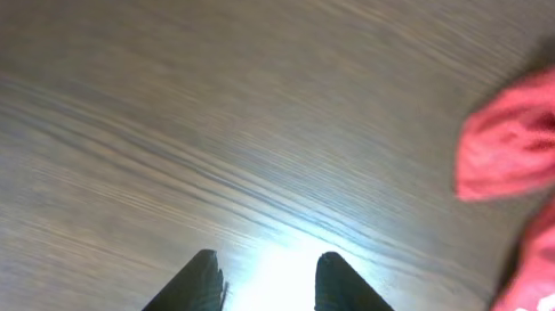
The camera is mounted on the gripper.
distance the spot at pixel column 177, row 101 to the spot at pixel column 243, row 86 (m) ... 0.050
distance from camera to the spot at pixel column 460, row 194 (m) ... 0.327
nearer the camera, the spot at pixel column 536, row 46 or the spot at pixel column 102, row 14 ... spot at pixel column 102, row 14
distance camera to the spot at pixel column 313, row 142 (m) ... 0.294
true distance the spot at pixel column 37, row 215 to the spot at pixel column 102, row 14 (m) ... 0.158
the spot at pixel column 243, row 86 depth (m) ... 0.273
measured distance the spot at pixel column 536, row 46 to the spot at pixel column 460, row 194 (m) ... 0.137
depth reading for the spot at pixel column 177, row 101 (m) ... 0.268
